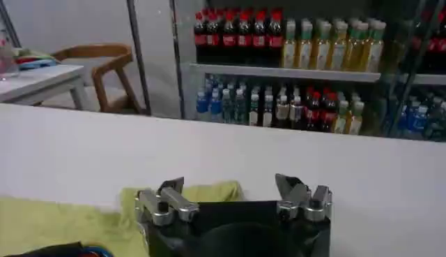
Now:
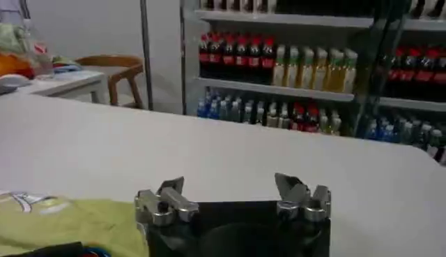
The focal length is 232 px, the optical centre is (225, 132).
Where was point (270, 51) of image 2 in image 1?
[278, 27]
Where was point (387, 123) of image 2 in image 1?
[418, 104]
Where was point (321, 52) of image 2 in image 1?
[340, 24]
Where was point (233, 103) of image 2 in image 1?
[237, 91]
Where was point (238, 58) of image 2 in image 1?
[241, 38]
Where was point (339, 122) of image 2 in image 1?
[361, 106]
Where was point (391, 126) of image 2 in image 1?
[424, 107]
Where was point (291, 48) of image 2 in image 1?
[303, 21]
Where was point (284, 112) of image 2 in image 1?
[297, 99]
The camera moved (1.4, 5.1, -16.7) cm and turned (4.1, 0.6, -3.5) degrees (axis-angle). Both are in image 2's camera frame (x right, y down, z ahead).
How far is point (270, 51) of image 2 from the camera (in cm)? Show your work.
Same point in image 1: (278, 27)
Lens distortion: small
Corrected for the turn = (278, 27) rotated by (-4.1, -0.6, 3.5) degrees = (280, 50)
Shift in x = 280 − 270 = 10 px
Pixels from centre = 280 − 225 = 55 px
Depth = (focal length × move right − pixels from centre × move ahead) ÷ shift = (232 × 1.4 − 55 × (-16.7)) ÷ 10 = (324.8 − (-918.5)) ÷ 10 = 1243.3 ÷ 10 = 124.3 cm
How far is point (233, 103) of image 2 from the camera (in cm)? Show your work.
Same point in image 1: (237, 91)
Lens distortion: small
Corrected for the turn = (237, 91) rotated by (-4.1, -0.6, 3.5) degrees = (236, 109)
Shift in y = 109 − 103 = 6 px, too small to triangulate
Depth ≈ 139.1 cm
